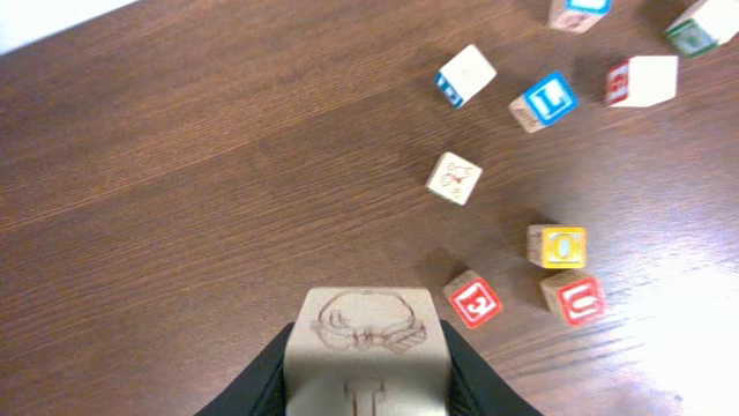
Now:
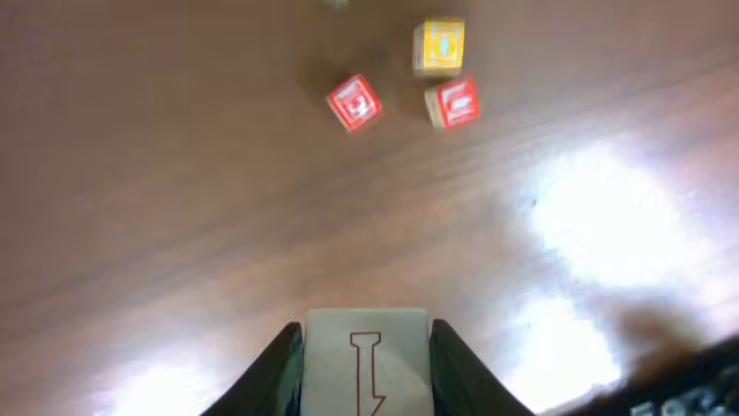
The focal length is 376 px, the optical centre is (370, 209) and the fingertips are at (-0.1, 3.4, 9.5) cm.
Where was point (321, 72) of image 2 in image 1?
[438, 263]
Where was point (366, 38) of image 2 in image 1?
[482, 234]
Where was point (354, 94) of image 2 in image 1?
[474, 295]
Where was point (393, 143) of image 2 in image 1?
[511, 332]
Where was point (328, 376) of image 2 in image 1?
out of view
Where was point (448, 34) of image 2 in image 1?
[568, 240]
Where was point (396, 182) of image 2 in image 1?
[516, 370]
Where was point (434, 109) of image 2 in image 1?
[554, 301]
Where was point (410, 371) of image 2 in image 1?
out of view
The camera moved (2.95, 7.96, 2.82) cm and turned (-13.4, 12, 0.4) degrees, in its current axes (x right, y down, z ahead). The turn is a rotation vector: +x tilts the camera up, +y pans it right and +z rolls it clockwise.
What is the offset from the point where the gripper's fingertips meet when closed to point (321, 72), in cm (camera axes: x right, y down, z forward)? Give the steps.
In image 1: (438, 263)
Lens distortion: small
With the camera's turn undone = (438, 263) rotated by (13.4, -12, -0.4) degrees = (358, 174)
Disparity in y = 174 - 72 = 102 px
Pixels from centre = 174 - 209 = -35 px
Depth = (focal length * move down - pixels from centre * move ahead) / disparity = (376 * 7.96 - (-35) * 2.82) / 102 = (2992.96 - (-98.7)) / 102 = 3091.66 / 102 = 30.3 cm
Right of the camera = (x - centre x) * depth / focal length = (321 - 370) * 30.3 / 376 = -3.9 cm
Down from the camera = (y - centre y) * depth / focal length = (72 - 209) * 30.3 / 376 = -11.0 cm
From the fingertips = (right, down, depth) - fingertips = (-3.9, -11.0, 30.3) - (-0.1, 3.4, 9.5) = (-3.8, -14.4, 20.8) cm
Between the fingers? no
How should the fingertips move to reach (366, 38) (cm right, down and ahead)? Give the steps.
In image 1: (482, 234)
Lens distortion: small
With the camera's turn undone = (482, 234) rotated by (13.4, -12, -0.4) degrees = (401, 145)
Disparity in y = 145 - 38 = 107 px
Pixels from centre = 145 - 209 = -64 px
Depth = (focal length * move down - pixels from centre * move ahead) / disparity = (376 * 7.96 - (-64) * 2.82) / 107 = (2992.96 - (-180.48)) / 107 = 3173.44 / 107 = 29.7 cm
Right of the camera = (x - centre x) * depth / focal length = (366 - 370) * 29.7 / 376 = -0.3 cm
Down from the camera = (y - centre y) * depth / focal length = (38 - 209) * 29.7 / 376 = -13.5 cm
From the fingertips = (right, down, depth) - fingertips = (-0.3, -13.5, 29.7) - (-0.1, 3.4, 9.5) = (-0.2, -16.9, 20.2) cm
Between the fingers? no
